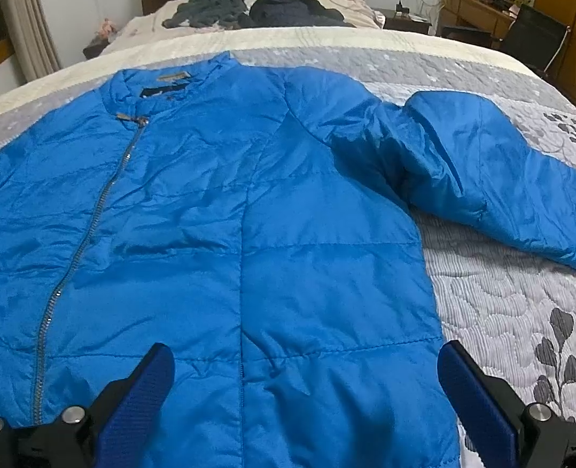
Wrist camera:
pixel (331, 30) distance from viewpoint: 21.6 in
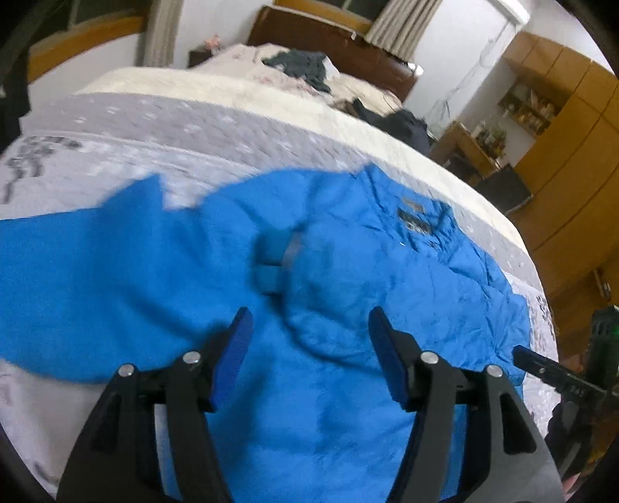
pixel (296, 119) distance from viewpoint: 14.7 in
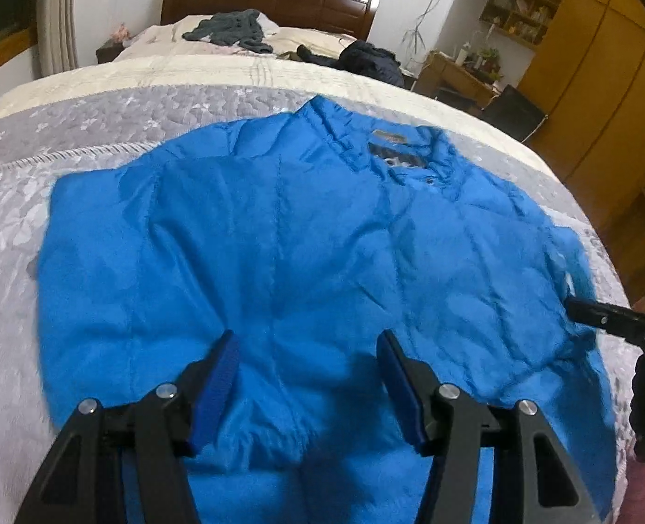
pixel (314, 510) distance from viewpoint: 3.4 in
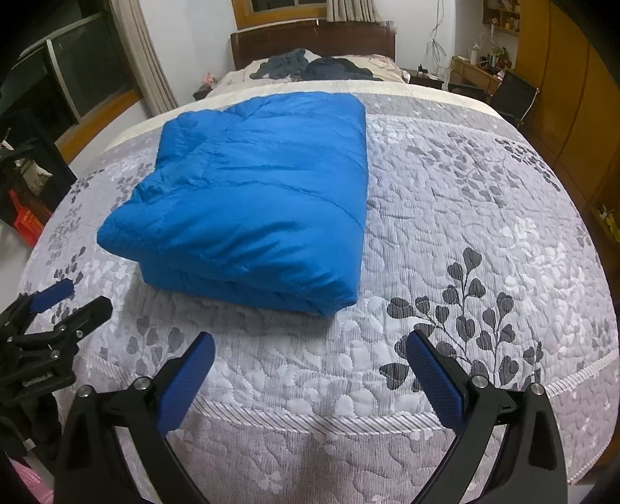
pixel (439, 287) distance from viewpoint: 7.9 in
